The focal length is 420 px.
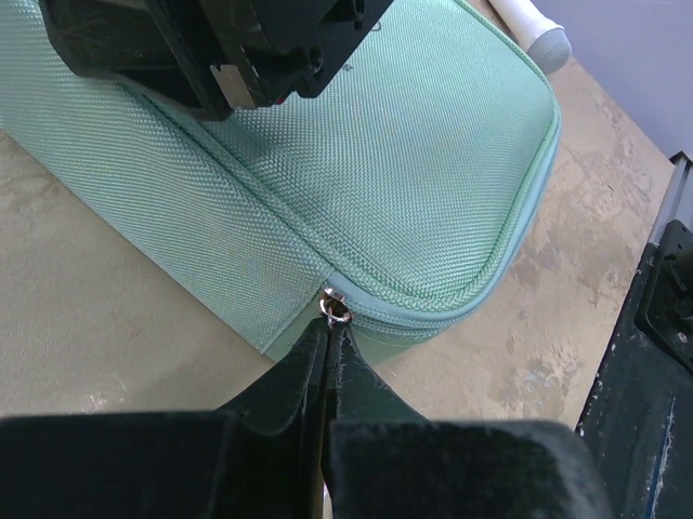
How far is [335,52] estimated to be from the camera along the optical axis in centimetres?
9.4

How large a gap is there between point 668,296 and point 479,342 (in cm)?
23.9

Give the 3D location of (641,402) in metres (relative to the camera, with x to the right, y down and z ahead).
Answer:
(0.214, 0.104, 0.310)

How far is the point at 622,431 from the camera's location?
0.29 m

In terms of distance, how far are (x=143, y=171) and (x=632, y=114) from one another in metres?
0.68

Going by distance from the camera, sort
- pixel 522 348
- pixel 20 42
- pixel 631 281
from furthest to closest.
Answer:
pixel 631 281 → pixel 522 348 → pixel 20 42

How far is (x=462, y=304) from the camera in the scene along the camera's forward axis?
14.3cm

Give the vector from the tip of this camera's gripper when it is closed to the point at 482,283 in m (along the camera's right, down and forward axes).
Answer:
(0.054, -0.017, 0.003)

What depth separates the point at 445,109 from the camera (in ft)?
0.62

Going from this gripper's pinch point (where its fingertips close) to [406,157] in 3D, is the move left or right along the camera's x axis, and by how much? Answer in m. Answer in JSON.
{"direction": "right", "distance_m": 0.028}

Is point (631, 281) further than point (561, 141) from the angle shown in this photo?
No

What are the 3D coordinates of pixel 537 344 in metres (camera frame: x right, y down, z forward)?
(0.128, 0.057, 0.293)

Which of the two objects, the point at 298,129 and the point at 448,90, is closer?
the point at 298,129

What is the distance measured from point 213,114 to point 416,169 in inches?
3.34

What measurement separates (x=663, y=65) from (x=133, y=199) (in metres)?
0.68

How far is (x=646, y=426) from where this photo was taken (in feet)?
0.98

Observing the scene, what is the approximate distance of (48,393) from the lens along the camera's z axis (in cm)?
15.9

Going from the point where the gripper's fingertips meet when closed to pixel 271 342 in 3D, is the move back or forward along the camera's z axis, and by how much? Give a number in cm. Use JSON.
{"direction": "forward", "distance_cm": 2.6}

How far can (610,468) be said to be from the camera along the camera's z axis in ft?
0.87

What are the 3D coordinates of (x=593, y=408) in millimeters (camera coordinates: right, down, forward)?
(164, 99, 286)

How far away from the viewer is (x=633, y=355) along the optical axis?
0.33 meters

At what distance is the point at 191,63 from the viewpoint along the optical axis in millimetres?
88

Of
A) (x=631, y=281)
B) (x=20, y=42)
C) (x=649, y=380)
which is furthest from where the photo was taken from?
(x=631, y=281)

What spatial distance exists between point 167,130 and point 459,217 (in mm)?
106

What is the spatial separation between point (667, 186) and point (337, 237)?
22.91 inches

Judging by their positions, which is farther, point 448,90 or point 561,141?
point 561,141

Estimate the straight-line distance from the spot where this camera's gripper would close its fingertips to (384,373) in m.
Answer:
0.09
